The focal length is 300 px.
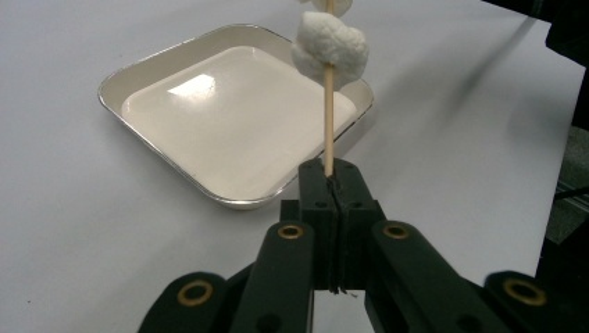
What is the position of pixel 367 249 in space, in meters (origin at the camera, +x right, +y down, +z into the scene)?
(0.018, 0.021, 0.076)

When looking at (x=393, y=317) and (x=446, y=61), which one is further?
(x=446, y=61)

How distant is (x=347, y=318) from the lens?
141mm

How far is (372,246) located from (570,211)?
137.4 cm

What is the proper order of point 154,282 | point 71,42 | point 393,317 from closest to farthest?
1. point 393,317
2. point 154,282
3. point 71,42

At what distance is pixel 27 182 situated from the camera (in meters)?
0.168

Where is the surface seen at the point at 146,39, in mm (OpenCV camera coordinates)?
(-134, -115, 271)

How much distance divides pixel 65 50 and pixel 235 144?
0.586 feet

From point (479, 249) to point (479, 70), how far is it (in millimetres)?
210

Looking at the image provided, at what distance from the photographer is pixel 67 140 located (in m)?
0.189

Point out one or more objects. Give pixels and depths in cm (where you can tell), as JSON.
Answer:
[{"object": "white marshmallow", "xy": [328, 47], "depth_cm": 11.3}, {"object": "thin wooden skewer", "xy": [328, 132]}]

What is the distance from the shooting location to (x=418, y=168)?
0.678 ft

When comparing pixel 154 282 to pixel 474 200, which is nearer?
pixel 154 282

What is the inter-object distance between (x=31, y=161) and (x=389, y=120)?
0.240 metres

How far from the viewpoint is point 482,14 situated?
394 millimetres

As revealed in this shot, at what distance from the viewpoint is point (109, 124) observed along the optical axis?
20.2cm

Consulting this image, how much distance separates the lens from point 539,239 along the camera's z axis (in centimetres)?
18.0

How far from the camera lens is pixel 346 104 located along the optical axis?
23.8 centimetres
